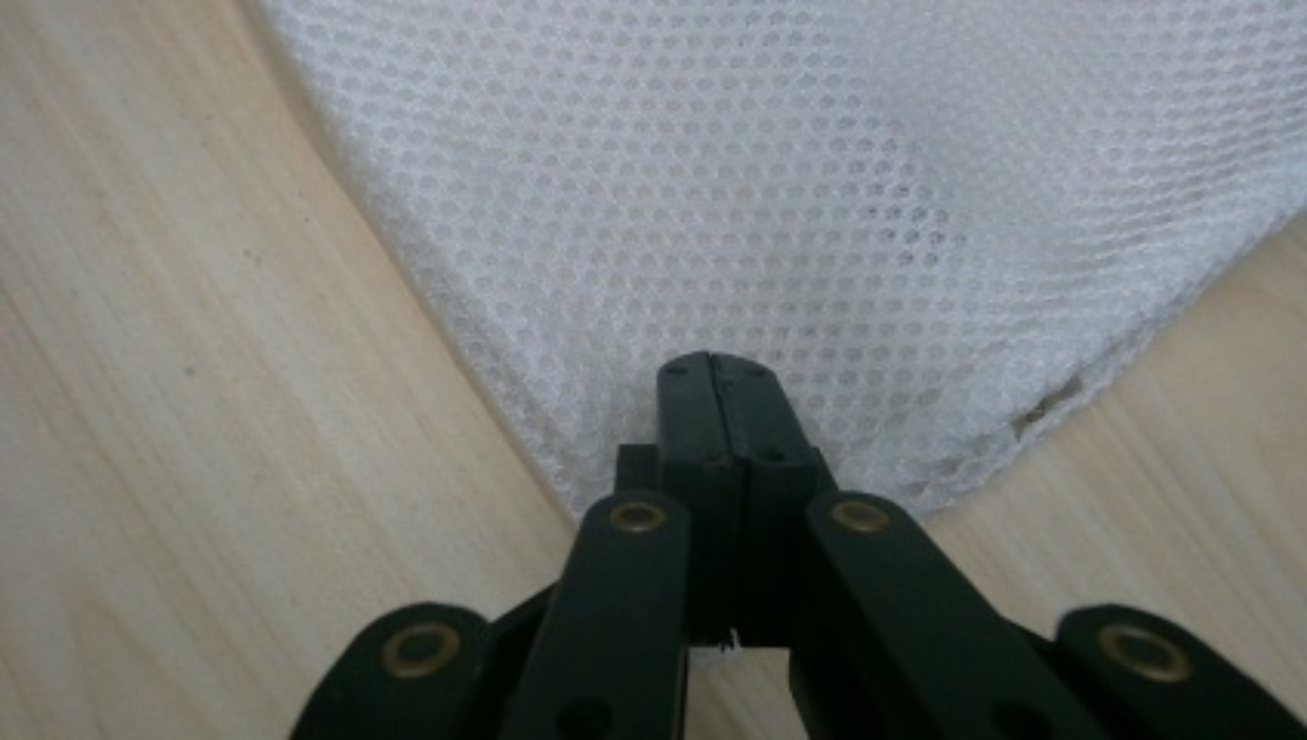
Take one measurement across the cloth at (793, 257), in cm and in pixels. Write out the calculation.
Physical span ~ 15.1 cm
Endpoints: (399, 257), (1234, 257)
Apparent span = 1234 - 399 = 835 px
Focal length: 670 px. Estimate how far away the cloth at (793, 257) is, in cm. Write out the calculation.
Distance from the camera = focal length * physical span / apparent span = 670 * 15.1 / 835 = 12.1 cm
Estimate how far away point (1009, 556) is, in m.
0.115
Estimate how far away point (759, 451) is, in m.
0.069
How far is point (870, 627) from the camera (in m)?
0.052
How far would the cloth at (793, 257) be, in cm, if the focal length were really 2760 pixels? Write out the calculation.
Distance from the camera = focal length * physical span / apparent span = 2760 * 15.1 / 835 = 49.9 cm
